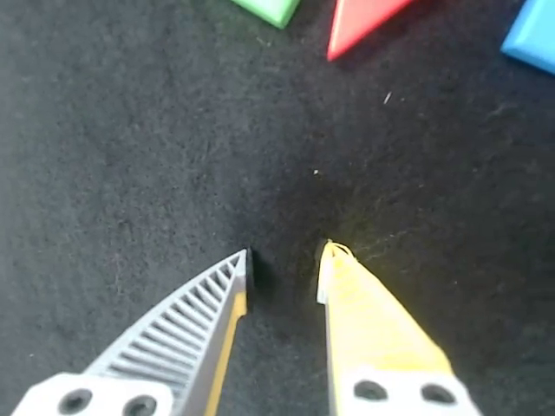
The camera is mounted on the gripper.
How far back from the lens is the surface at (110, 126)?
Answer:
0.153 m.
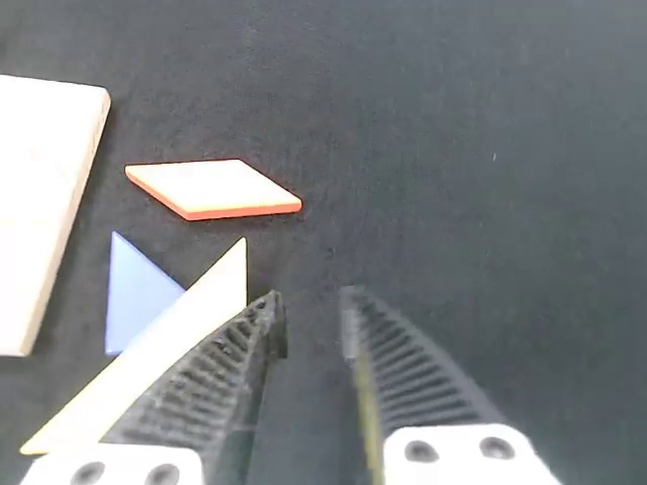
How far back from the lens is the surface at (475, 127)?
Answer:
0.238 m.
